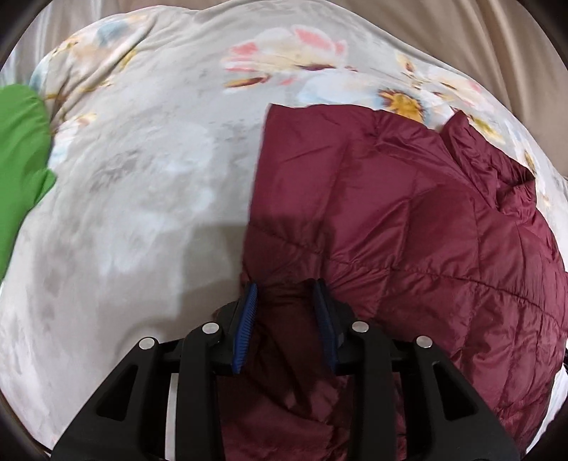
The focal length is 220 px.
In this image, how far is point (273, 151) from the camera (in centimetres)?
16.4

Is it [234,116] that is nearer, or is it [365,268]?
[365,268]

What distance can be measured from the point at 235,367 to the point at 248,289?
0.159 feet

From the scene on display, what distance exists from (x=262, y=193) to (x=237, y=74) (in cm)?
20.0

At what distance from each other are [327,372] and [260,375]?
3.9 centimetres

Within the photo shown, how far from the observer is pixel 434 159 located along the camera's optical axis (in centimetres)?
17.0

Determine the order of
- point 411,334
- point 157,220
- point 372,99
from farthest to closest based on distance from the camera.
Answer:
point 372,99 > point 157,220 > point 411,334

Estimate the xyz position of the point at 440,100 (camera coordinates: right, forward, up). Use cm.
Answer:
(23.7, 21.9, 19.7)

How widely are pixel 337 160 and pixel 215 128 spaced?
12.4cm

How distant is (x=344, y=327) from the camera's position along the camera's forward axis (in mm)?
78

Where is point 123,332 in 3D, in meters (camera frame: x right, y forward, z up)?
(-0.113, 0.110, -0.072)

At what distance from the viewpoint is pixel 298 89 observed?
0.218m

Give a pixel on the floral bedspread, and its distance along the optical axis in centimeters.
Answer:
(141, 177), 16.5 centimeters

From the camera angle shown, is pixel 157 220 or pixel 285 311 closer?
pixel 285 311

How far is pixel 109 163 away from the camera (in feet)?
0.567

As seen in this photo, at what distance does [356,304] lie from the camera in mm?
124

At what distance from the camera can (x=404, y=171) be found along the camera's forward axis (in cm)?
16.0

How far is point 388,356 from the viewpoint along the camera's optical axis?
0.057m

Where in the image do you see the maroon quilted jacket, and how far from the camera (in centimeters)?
(408,220), 14.3 centimeters
